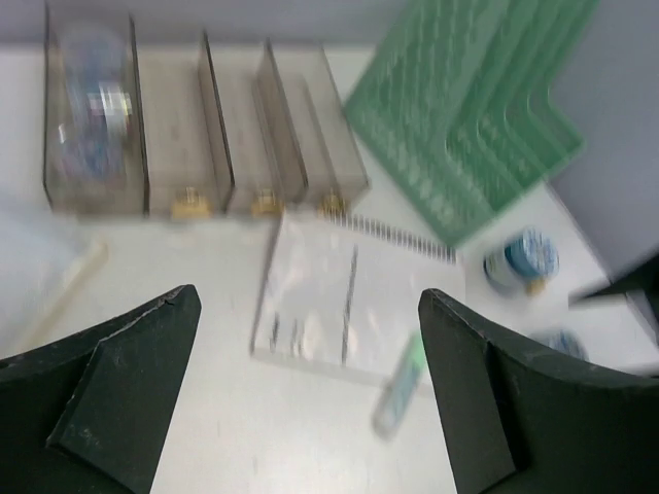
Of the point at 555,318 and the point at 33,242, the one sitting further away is the point at 555,318.
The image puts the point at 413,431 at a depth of 42.0 cm.
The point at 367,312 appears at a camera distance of 45.3 cm.
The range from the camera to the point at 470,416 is 9.9 cm.
